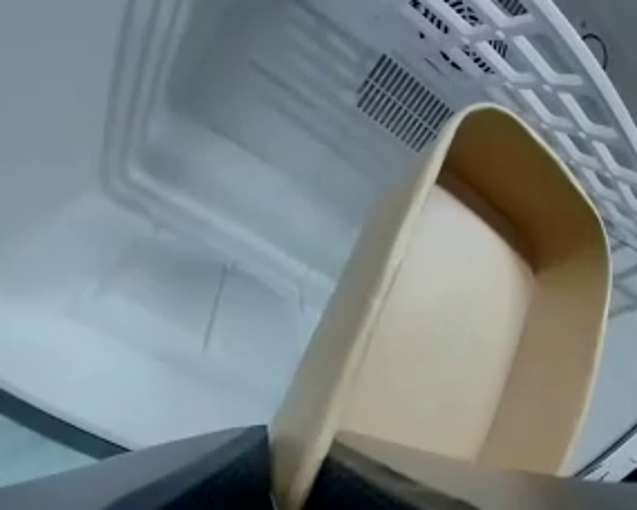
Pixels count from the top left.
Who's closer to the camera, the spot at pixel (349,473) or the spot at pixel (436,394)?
the spot at pixel (349,473)
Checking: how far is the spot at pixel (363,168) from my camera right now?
about 281mm
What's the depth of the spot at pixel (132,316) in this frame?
about 157mm
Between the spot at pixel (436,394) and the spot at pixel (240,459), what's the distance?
about 90mm
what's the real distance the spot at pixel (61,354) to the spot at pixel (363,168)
about 249mm
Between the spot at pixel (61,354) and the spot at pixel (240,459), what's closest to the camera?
the spot at pixel (240,459)
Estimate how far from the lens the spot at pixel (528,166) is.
about 141mm
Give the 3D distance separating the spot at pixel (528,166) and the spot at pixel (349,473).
about 145mm
